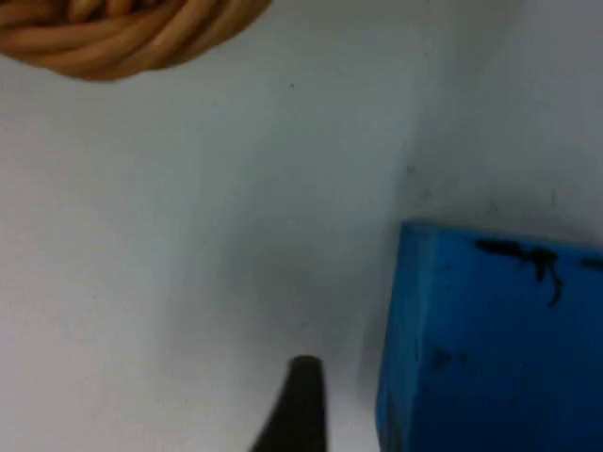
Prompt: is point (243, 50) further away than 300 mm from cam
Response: No

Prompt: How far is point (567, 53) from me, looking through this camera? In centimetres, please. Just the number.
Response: 13

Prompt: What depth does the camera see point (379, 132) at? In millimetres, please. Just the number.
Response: 132

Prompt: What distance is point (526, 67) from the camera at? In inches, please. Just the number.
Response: 5

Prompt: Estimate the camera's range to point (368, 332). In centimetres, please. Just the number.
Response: 13

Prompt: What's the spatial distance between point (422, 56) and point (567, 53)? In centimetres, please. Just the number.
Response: 3

